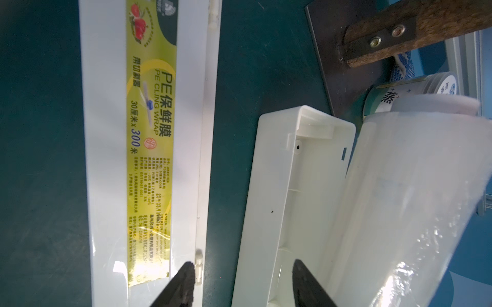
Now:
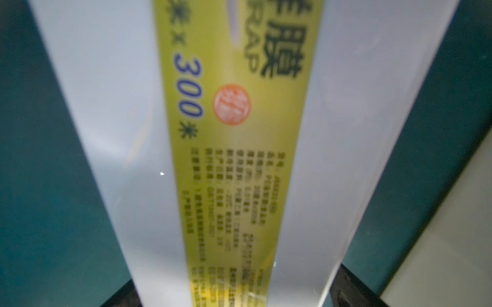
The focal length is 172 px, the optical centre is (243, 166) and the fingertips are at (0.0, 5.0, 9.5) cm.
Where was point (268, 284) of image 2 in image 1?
[170, 222]
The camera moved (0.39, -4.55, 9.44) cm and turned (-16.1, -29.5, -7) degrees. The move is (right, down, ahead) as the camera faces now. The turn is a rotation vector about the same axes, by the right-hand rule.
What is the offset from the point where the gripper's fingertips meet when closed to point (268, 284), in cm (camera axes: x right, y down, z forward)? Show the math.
Same point in image 1: (170, 222)
Lens distortion: small
With the camera's turn undone = (170, 222) rotated by (16.1, 29.5, 7) degrees = (261, 166)
Disparity in y = 166 - 284 = -118 px
Pixels from centre = 166 - 166 = 0 px
Depth = (focal length · move down - pixels from centre · move ahead) / disparity = (172 · (-4.55) - 0 · 9.44) / (-118) = (-782.6 - 0) / (-118) = -782.6 / (-118) = 6.6 cm
Right of the camera ≈ 1.0 cm
Down from the camera ≈ 4.3 cm
From the fingertips = (right, down, depth) - fingertips = (1.0, 4.3, 6.6) - (0.0, 5.0, 9.5) = (1.0, -0.7, -2.9) cm
If I closed now, would that point be between the fingertips? no
